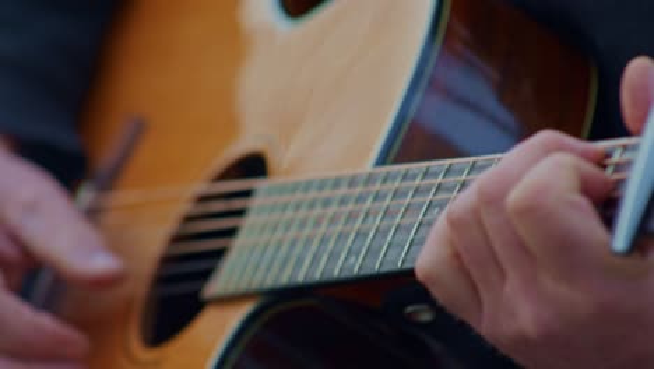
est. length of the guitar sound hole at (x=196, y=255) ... 10 centimetres
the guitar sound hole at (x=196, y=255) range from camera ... 73 centimetres
